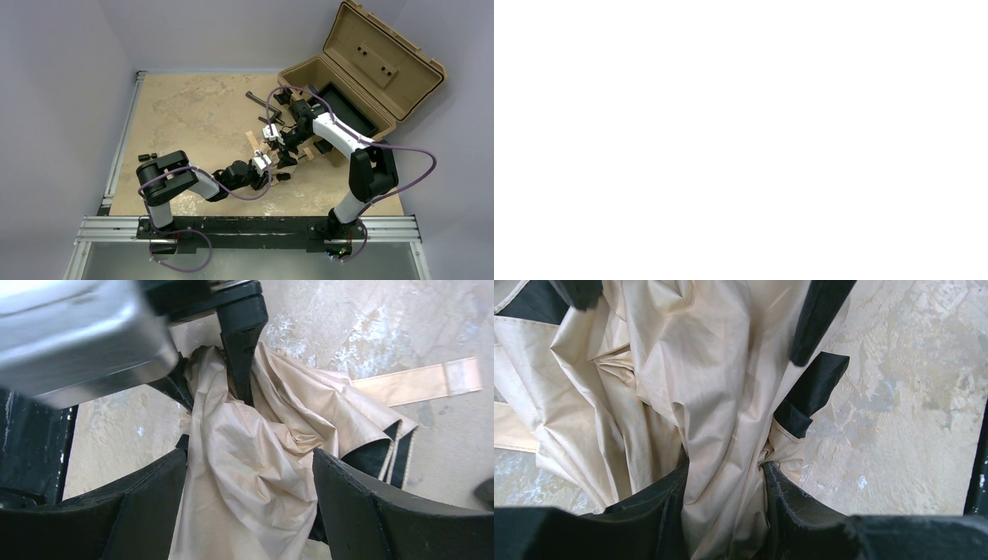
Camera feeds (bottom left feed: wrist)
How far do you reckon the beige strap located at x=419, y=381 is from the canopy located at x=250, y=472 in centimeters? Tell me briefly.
17.9 cm
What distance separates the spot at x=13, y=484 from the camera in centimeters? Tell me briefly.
26.1 cm from the camera.
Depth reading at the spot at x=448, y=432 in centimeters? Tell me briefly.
Roughly 22.3 cm.
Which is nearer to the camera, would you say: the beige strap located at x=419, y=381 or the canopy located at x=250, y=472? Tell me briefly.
The canopy, I think.
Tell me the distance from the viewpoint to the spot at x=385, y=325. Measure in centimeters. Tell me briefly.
About 22.4 cm.
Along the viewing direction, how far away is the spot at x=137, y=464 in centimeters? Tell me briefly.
Maybe 25.4 cm.
